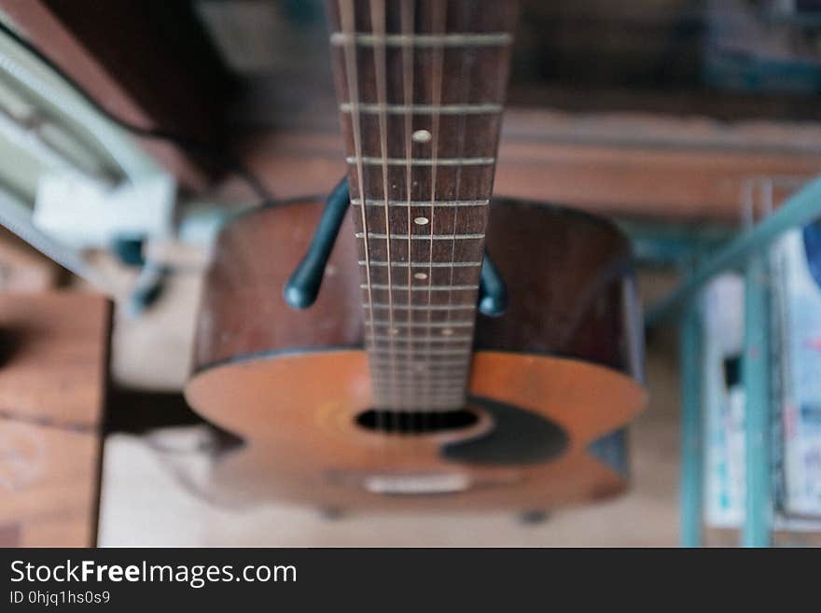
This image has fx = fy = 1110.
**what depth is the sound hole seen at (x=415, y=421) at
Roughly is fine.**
835 mm

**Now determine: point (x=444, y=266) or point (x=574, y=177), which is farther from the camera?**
point (x=574, y=177)

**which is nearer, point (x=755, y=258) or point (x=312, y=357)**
point (x=312, y=357)

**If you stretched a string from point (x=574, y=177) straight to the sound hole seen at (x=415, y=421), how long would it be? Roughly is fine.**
279 mm

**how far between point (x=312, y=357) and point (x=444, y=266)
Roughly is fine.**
141 mm

